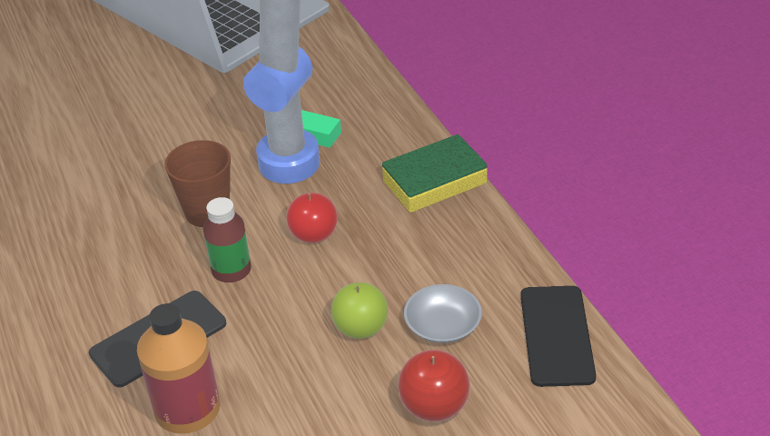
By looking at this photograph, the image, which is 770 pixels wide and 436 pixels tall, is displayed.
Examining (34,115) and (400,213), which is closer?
(400,213)

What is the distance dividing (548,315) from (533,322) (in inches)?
0.81

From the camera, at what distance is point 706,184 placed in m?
2.448

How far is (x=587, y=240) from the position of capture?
2344mm

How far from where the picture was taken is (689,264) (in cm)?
228.2

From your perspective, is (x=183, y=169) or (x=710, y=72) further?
(x=710, y=72)

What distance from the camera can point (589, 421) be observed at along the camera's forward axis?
48.56 inches

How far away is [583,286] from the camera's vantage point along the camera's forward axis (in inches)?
88.66

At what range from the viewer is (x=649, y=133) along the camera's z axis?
8.463 ft

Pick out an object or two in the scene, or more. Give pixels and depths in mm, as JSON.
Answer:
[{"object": "phone", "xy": [557, 336], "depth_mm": 1310}, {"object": "sponge", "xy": [434, 173], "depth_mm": 1487}]

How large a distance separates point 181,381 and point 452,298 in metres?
0.331

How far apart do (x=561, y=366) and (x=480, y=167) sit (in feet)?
1.029

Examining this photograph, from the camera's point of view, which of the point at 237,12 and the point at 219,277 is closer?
the point at 219,277

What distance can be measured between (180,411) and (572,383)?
0.407 m

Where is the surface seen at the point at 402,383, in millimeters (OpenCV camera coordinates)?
(18, 167, 1217)

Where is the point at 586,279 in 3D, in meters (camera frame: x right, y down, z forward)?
(0.378, 0.115, 2.266)

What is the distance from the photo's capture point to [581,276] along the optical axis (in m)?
2.271

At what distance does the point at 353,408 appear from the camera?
1.260m
